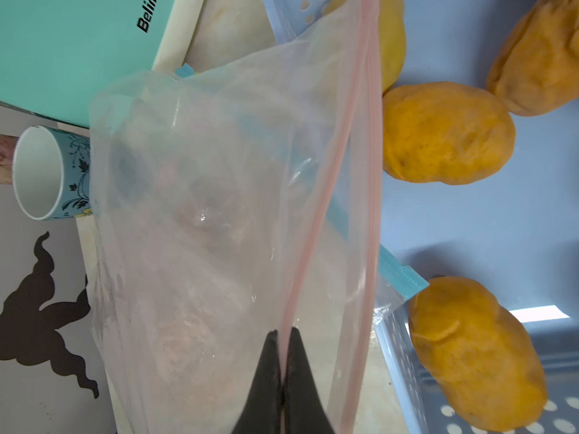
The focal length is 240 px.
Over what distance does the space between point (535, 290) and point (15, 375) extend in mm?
573

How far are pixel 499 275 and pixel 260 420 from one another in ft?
0.700

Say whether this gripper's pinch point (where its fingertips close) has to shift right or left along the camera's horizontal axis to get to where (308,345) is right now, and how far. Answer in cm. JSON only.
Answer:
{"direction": "right", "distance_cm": 2.0}

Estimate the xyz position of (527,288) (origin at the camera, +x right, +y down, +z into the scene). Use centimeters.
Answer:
(17.6, 4.9, 18.9)

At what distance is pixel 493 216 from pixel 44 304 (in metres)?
0.557

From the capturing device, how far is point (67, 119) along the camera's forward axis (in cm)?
20.9

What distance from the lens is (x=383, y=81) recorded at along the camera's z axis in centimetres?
17.0

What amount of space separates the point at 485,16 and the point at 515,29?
0.044 meters

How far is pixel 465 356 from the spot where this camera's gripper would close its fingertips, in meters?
0.128

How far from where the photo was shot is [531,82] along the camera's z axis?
14.9 cm

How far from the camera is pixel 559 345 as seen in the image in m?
0.186

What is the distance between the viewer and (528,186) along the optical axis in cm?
18.3

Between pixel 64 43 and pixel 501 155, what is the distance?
31.9 centimetres

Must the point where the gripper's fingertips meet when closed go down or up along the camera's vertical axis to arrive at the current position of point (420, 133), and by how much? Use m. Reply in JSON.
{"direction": "up", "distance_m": 0.097}

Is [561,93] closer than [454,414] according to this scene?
Yes

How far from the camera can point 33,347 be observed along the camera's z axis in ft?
1.090

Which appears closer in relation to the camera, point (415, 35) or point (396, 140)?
point (396, 140)

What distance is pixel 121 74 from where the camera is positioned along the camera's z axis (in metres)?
0.221

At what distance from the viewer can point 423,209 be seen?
204mm

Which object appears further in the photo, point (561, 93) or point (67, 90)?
point (67, 90)

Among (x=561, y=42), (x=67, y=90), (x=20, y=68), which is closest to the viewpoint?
(x=561, y=42)

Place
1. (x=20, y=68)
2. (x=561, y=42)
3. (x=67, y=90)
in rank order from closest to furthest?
1. (x=561, y=42)
2. (x=20, y=68)
3. (x=67, y=90)

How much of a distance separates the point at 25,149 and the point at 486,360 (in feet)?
1.307

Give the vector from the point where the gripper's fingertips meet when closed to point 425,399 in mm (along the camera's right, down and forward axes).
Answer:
(110, 86, 102)

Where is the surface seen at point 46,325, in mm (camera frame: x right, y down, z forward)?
(-359, 150, 349)

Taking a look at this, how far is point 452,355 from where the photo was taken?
158mm

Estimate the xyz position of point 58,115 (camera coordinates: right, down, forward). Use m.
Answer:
(-0.203, -0.084, 0.202)
